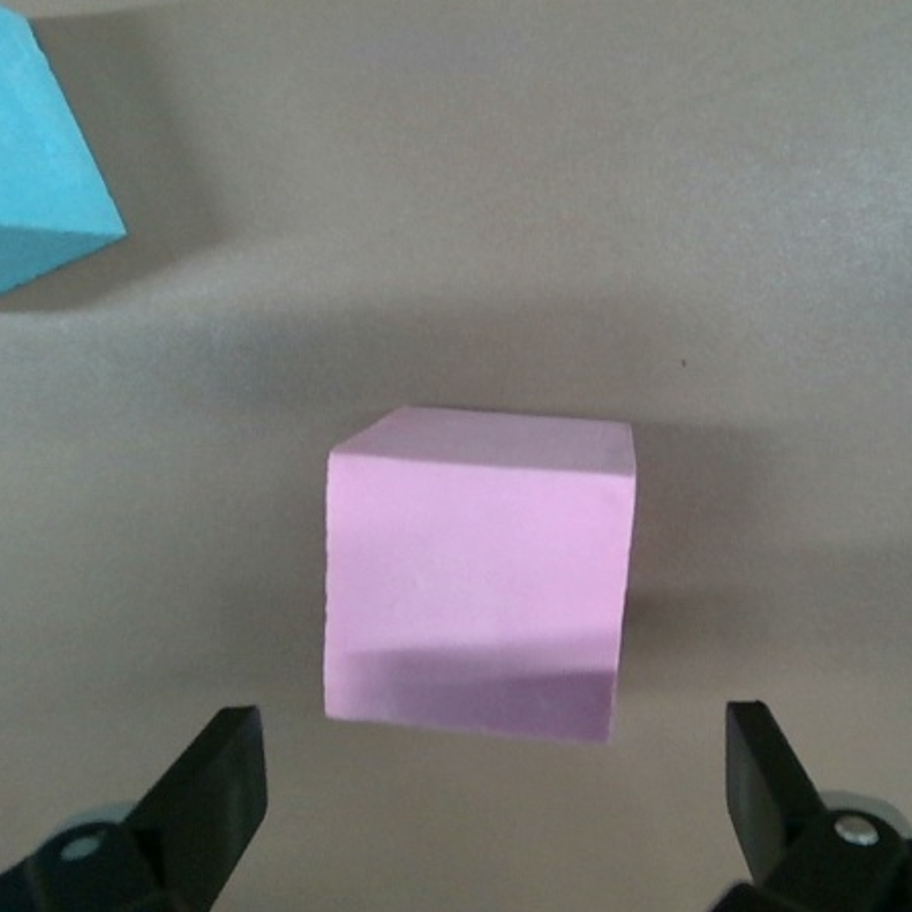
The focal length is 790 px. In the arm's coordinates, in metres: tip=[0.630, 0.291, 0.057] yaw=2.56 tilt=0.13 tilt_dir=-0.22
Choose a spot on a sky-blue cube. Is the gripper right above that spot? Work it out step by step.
Sky-blue cube: at (1, 191)
Where the gripper would land: (497, 713)
Error right in the image: about -0.112 m
Error up in the image: about 0.111 m
Image right, in the arm's axes = (cos(yaw), sin(yaw)) = (cos(2.56), sin(2.56)) = (-0.836, 0.549)
Image up, in the arm's axes = (-sin(yaw), cos(yaw)) = (-0.549, -0.836)
Move = error right * image right + error up * image up = -0.112 * (-0.836, 0.549) + 0.111 * (-0.549, -0.836) = (0.033, -0.154) m
Target = tip + move = (0.630, 0.291) + (0.033, -0.154) = (0.663, 0.137) m
Length of the move = sqrt(0.033^2 + (-0.154)^2) = 0.157 m
Lined up (within 0.02 m)? 0.157 >= 0.02, so no
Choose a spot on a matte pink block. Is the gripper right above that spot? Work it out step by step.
Matte pink block: at (478, 527)
Where the gripper would land: (497, 713)
Error right in the image: about -0.003 m
Error up in the image: about 0.040 m
Image right, in the arm's axes = (cos(yaw), sin(yaw)) = (cos(2.56), sin(2.56)) = (-0.836, 0.549)
Image up, in the arm's axes = (-sin(yaw), cos(yaw)) = (-0.549, -0.836)
Move = error right * image right + error up * image up = -0.003 * (-0.836, 0.549) + 0.040 * (-0.549, -0.836) = (-0.019, -0.035) m
Target = tip + move = (0.630, 0.291) + (-0.019, -0.035) = (0.611, 0.256) m
Length of the move = sqrt((-0.019)^2 + (-0.035)^2) = 0.040 m
Lined up (within 0.02 m)? 0.040 >= 0.02, so no
